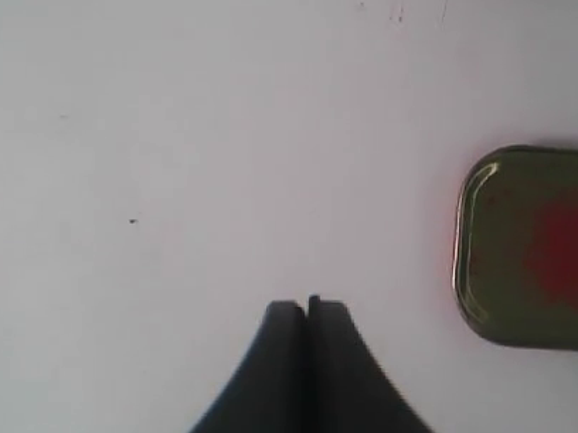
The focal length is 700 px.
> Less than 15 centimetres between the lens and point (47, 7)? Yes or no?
no
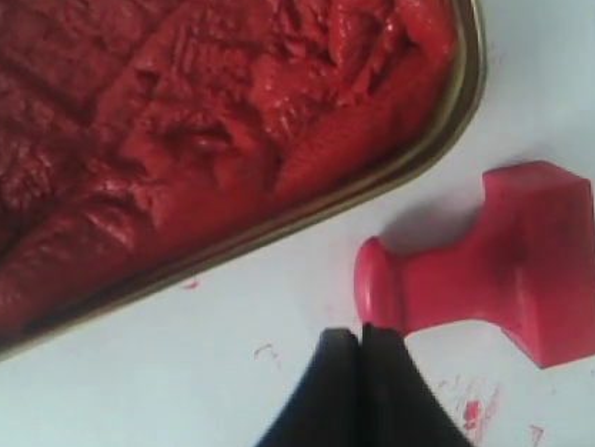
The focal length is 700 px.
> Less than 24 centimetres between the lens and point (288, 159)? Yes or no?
yes
